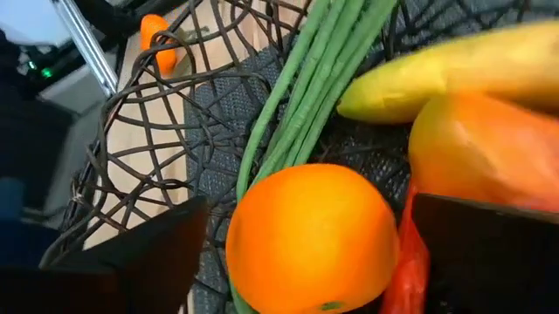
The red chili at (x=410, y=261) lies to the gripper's right.
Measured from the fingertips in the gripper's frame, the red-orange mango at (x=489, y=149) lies 7 cm to the right, 2 cm up and 1 cm forward.
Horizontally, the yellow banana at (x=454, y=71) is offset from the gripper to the right.
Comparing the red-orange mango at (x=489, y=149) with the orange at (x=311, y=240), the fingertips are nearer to the orange.
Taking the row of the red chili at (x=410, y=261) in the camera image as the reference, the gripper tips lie above it.
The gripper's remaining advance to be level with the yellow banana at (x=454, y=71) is 4 cm.
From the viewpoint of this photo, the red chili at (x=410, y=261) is 13 cm away.
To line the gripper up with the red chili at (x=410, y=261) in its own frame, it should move 5 cm to the right and 4 cm down.
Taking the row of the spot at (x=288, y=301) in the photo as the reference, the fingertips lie above it.
